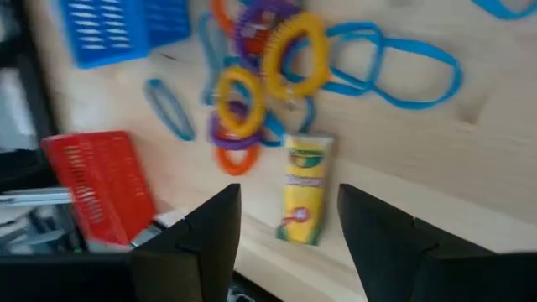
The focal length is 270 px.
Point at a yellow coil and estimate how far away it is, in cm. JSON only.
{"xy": [304, 23], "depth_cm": 17.0}
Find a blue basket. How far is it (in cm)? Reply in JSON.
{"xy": [116, 28], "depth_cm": 26.9}
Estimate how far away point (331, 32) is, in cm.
17.6
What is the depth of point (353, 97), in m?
0.184
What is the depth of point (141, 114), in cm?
32.3
